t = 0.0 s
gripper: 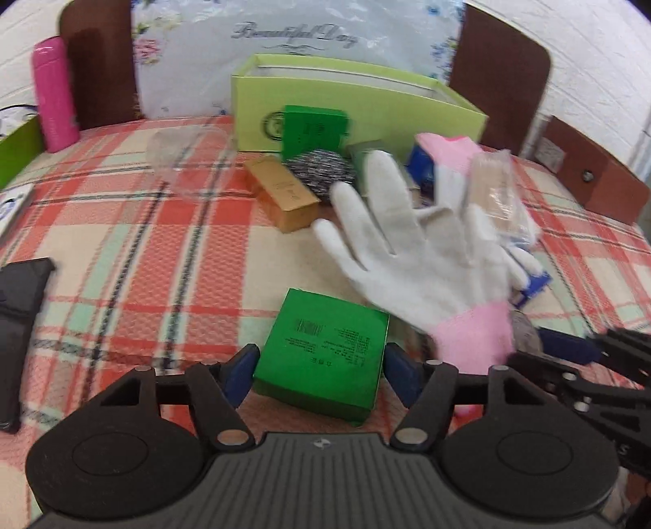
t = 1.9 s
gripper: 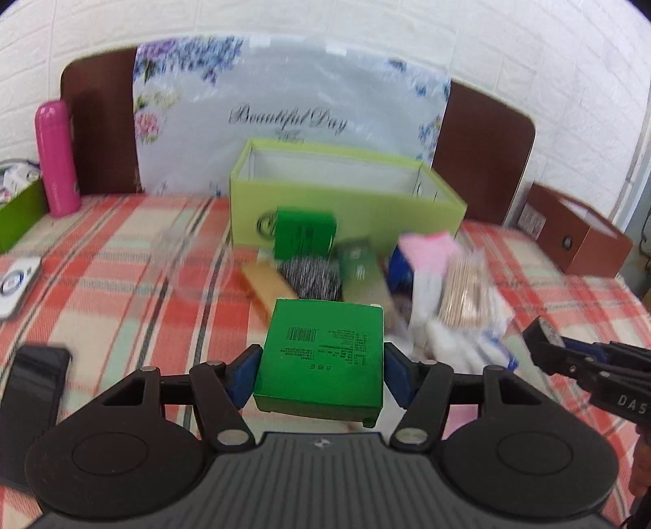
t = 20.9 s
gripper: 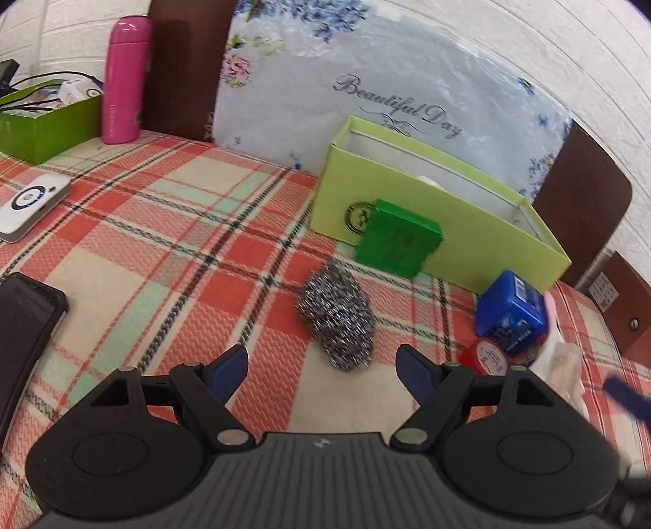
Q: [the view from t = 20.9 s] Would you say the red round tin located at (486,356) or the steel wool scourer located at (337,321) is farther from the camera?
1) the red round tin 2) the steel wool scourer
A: 1
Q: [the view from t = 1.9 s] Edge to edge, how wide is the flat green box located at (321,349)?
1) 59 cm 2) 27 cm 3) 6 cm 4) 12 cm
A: 3
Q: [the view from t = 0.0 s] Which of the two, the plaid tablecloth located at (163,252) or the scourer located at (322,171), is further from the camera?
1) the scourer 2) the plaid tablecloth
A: 1
